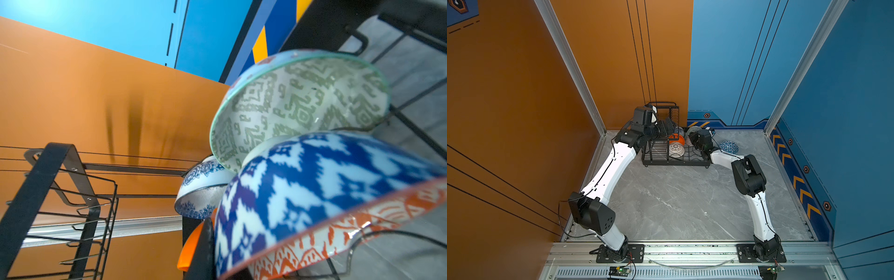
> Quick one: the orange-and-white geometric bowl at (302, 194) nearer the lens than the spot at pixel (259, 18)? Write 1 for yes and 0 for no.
1
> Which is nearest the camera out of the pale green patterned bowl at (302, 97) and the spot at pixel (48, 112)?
the pale green patterned bowl at (302, 97)
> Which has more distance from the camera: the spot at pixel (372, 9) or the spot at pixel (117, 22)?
the spot at pixel (117, 22)
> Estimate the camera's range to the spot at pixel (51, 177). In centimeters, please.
13.6 cm
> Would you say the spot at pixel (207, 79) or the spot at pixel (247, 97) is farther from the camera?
the spot at pixel (207, 79)
